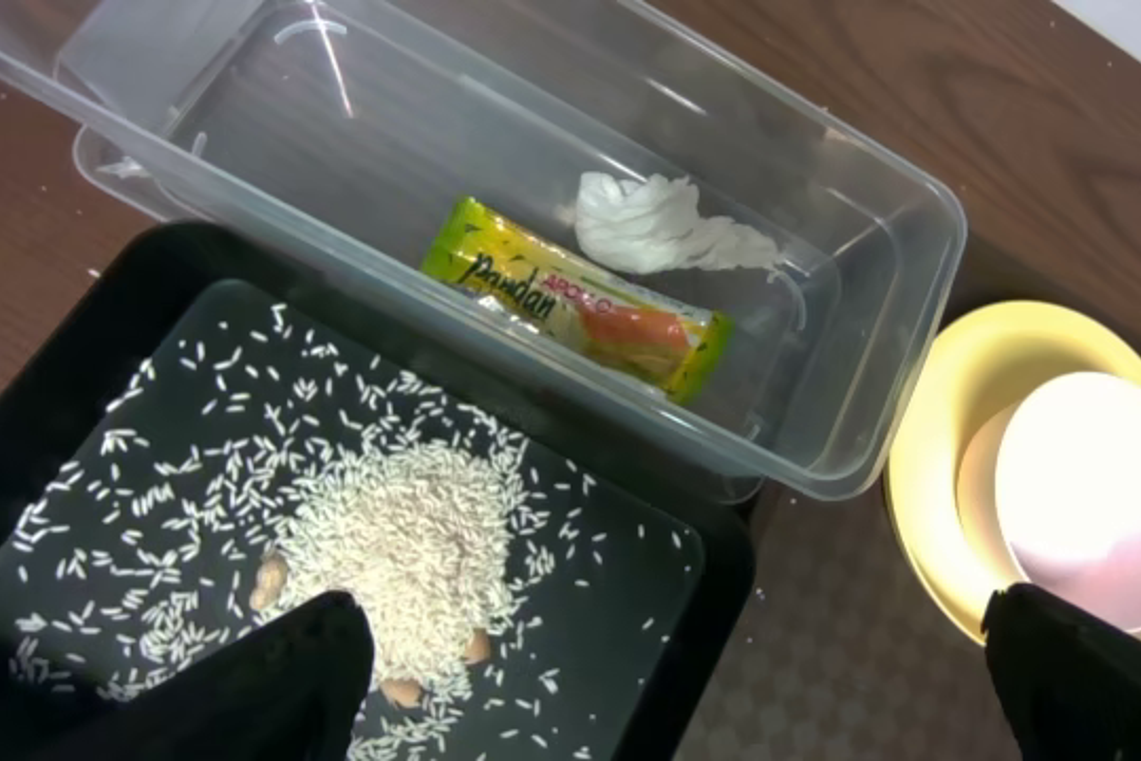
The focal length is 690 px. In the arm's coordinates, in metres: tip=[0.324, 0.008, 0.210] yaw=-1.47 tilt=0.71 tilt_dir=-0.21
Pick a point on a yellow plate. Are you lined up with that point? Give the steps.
Yellow plate: pixel (1021, 341)
Spot straight below the gripper: (542, 558)
Error right in the image ≈ 0.249 m
Error up in the image ≈ 0.114 m
Image right, in the arm's axes = (cos(yaw), sin(yaw)) = (cos(-1.47), sin(-1.47)) = (0.101, -0.995)
Image up, in the arm's axes = (-sin(yaw), cos(yaw)) = (0.995, 0.101)
Move = error right × image right + error up × image up = 0.249 × (0.101, -0.995) + 0.114 × (0.995, 0.101) = (0.139, -0.236) m
Target = tip + move = (0.324, 0.008) + (0.139, -0.236) = (0.463, -0.228) m
Distance to move = √(0.139² + (-0.236)²) = 0.274 m
Lined up (within 0.02 m)? 0.274 ≥ 0.02, so no
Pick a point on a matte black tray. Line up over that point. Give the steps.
Matte black tray: pixel (191, 282)
Spot straight below the gripper: (542, 558)
Error right in the image ≈ -0.150 m
Error up in the image ≈ 0.110 m
Image right, in the arm's axes = (cos(yaw), sin(yaw)) = (cos(-1.47), sin(-1.47)) = (0.101, -0.995)
Image up, in the arm's axes = (-sin(yaw), cos(yaw)) = (0.995, 0.101)
Move = error right × image right + error up × image up = -0.150 × (0.101, -0.995) + 0.110 × (0.995, 0.101) = (0.094, 0.160) m
Target = tip + move = (0.324, 0.008) + (0.094, 0.160) = (0.418, 0.168) m
Distance to move = √(0.094² + 0.160²) = 0.186 m
Lined up already (within 0.02 m)? 0.186 ≥ 0.02, so no
